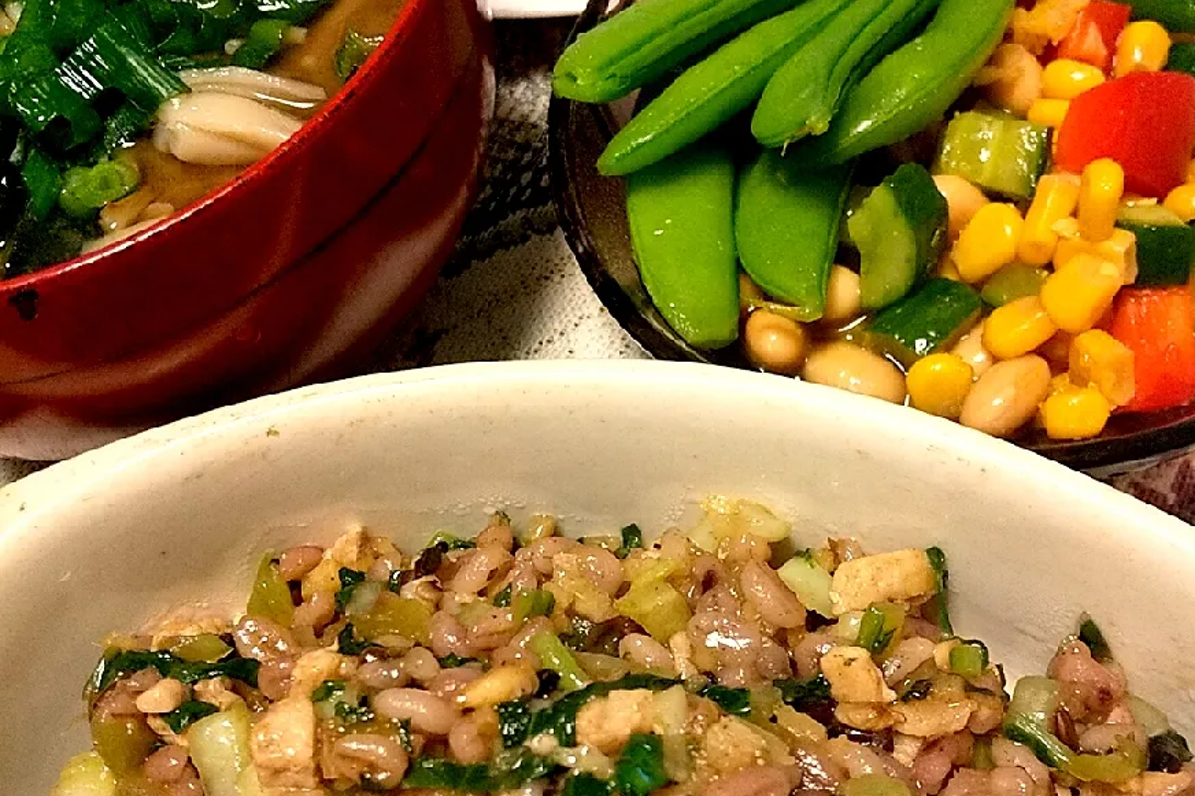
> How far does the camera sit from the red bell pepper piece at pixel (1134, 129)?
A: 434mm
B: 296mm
B
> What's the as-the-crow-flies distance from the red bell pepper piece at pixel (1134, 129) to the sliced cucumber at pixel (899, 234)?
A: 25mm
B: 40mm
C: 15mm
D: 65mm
B
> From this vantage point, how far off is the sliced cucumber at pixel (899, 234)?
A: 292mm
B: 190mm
A
